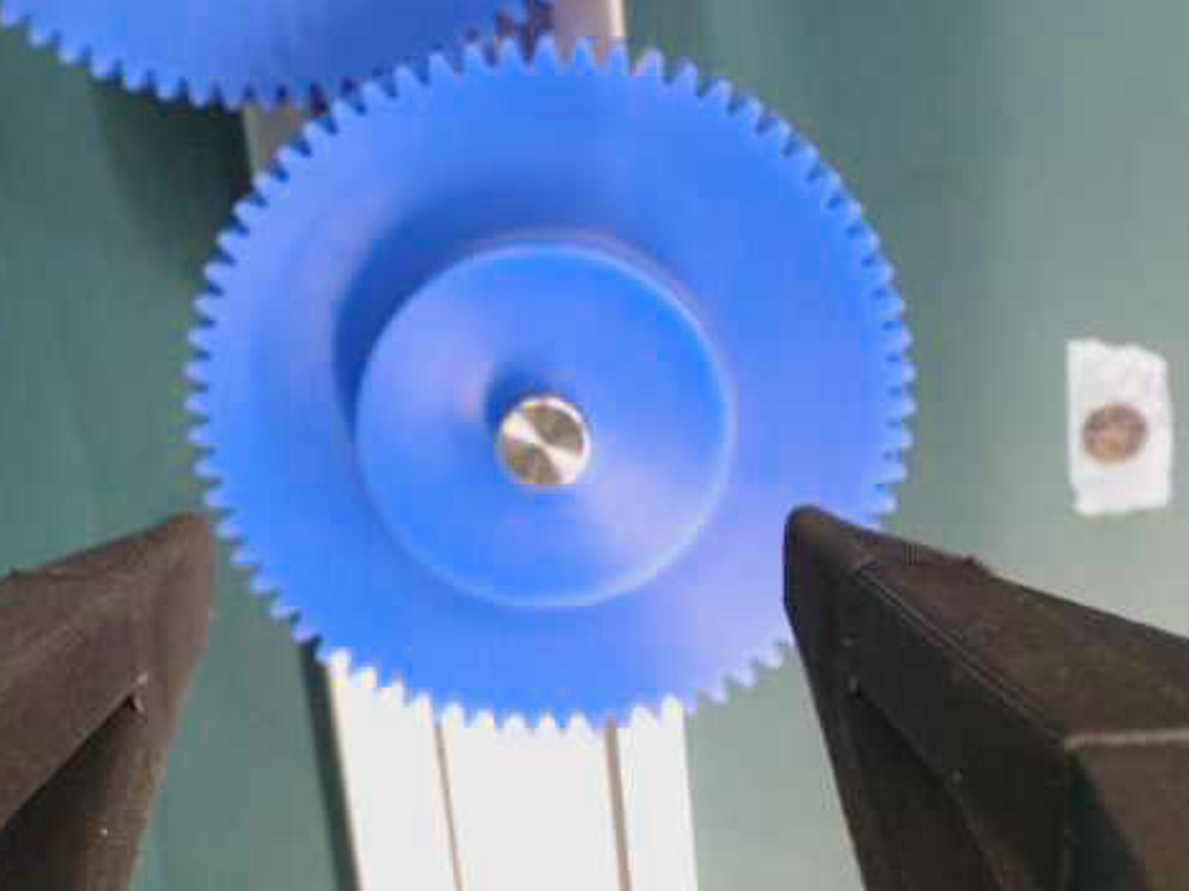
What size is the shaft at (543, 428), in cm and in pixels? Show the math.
Real size ≈ 1.0 cm
Edge pixels: (543, 393), (543, 490)
Size in the image = 490 - 393 = 97 px
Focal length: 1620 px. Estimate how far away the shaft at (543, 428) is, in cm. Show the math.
Distance from the camera = focal length · real size / size in the image = 1620 · 1.0 / 97 = 16.7 cm
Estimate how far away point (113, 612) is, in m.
0.139
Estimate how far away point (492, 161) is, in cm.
16.5
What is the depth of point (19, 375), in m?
0.307
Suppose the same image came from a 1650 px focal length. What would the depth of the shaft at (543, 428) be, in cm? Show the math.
Distance from the camera = focal length · real size / size in the image = 1650 · 1.0 / 97 = 17.0 cm
